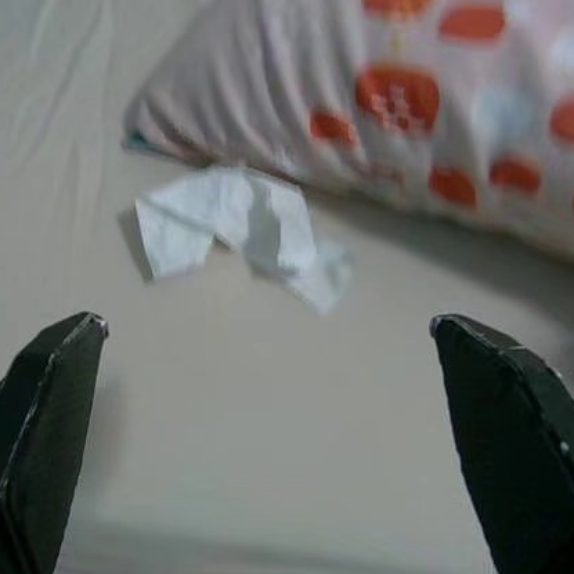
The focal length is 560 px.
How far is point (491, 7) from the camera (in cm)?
27.5
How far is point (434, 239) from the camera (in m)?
0.350
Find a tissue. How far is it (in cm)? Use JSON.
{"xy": [235, 230], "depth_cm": 35.0}
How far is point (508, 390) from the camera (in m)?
0.083
